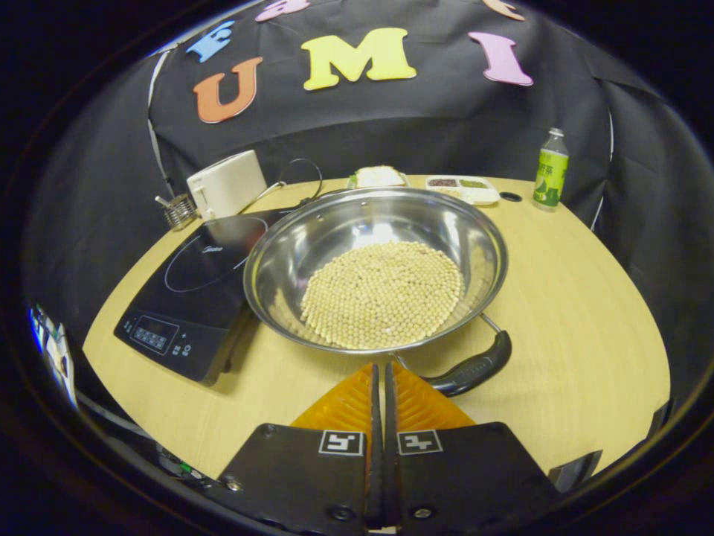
Q: For this image, is the wooden table at 570,313 less than 10 centimetres away from the camera? Write 1 for yes and 0 for no.
A: 0
Q: The black induction cooktop at 190,290 closer than the surface at 550,206? Write 1 for yes and 0 for no.
A: 1
Q: Could you estimate how far the surface at 570,281 is from the camera? Say it as you would aloud.
A: twenty-three centimetres
Q: How far into the scene is the surface at 487,135, counting from the camera? Say it as you would aloud.
A: fifty-eight centimetres
Q: What is the Euclidean distance between the wooden table at 570,313 and the surface at 477,342? Say it as you would aloud.
A: fourteen centimetres
Q: How far apart, point to point, are the black induction cooktop at 190,290 and the surface at 487,135? Say it as you would aloud.
A: eighty-eight centimetres
Q: What's the camera's distance to the surface at 505,371? Say it as you would aloud.
A: seventeen centimetres
Q: Guess how far the surface at 459,182 is from the lens. Say it as you would aloud.
A: fifty-three centimetres
